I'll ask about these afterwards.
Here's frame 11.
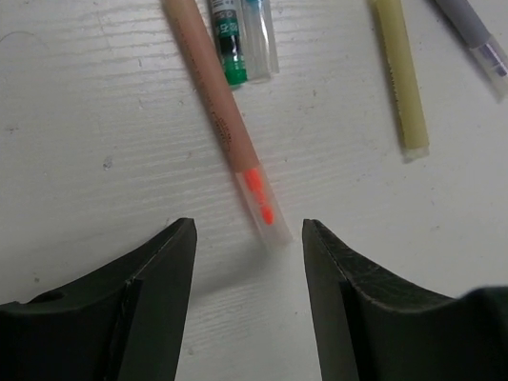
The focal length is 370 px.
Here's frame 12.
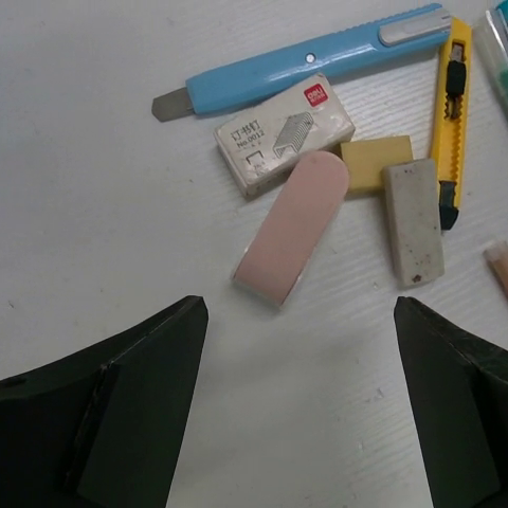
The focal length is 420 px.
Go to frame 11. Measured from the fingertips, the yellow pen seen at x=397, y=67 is 4 inches away.
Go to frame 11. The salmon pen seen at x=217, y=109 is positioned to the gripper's left.
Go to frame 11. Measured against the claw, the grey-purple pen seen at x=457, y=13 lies right.
